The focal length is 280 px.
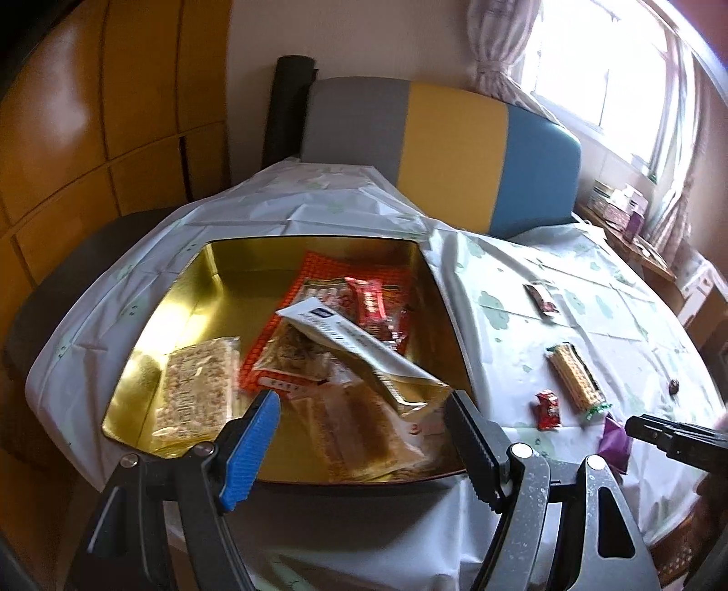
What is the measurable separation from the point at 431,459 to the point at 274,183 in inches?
28.09

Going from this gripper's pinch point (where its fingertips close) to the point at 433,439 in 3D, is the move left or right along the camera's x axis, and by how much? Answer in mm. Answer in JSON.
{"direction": "right", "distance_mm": 52}

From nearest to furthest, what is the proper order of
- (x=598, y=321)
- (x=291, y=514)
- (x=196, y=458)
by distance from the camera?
(x=196, y=458) → (x=291, y=514) → (x=598, y=321)

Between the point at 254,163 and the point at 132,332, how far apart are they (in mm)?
1271

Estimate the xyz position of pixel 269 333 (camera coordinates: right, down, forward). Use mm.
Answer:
(-90, 16, 263)

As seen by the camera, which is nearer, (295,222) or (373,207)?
(295,222)

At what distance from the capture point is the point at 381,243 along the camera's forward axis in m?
0.34

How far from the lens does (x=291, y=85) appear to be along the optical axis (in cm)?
80.2

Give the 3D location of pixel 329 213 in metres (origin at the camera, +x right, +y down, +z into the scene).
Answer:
(-0.059, -0.191, 0.490)

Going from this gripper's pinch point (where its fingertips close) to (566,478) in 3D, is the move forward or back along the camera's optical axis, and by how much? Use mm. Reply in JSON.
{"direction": "back", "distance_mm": 75}

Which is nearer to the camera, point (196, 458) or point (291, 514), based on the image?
point (196, 458)

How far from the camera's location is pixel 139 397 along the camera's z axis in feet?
0.59

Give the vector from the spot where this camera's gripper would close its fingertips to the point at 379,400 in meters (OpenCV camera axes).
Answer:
(0.013, 0.023, 0.059)

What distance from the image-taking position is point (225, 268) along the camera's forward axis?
1.120ft

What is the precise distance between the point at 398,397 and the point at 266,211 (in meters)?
0.45

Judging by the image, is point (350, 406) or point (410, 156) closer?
point (350, 406)

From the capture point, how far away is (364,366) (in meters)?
0.20

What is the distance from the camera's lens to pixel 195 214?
0.49m

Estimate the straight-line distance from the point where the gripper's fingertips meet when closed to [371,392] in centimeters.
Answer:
6.8

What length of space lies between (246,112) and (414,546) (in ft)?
5.17

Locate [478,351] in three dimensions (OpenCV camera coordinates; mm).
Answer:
(122, 36, 273)

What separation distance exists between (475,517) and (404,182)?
3.239ft

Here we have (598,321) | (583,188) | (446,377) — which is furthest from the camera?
(583,188)

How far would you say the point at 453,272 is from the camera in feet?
1.21

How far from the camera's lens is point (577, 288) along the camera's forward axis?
41.5 cm

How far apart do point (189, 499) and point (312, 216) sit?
0.49 metres

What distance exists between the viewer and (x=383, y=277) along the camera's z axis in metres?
0.33
